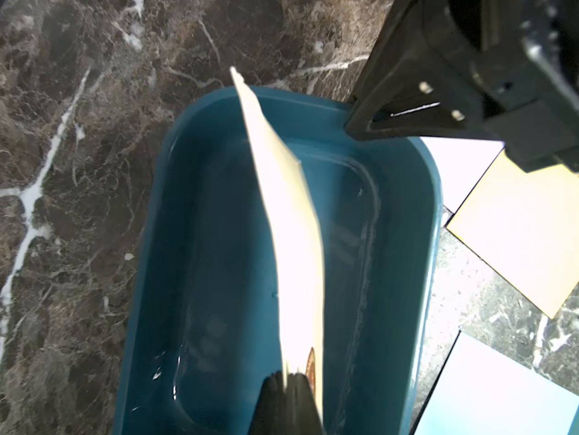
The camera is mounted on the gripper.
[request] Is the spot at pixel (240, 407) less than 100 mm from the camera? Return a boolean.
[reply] false
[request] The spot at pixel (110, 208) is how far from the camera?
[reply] Maybe 231 mm.
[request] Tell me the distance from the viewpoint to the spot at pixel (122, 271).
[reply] Maybe 233 mm.
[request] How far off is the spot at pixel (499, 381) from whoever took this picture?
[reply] Around 251 mm.
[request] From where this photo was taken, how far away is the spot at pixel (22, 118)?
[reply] 226 mm.
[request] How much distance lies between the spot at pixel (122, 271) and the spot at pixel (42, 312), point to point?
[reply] ~68 mm
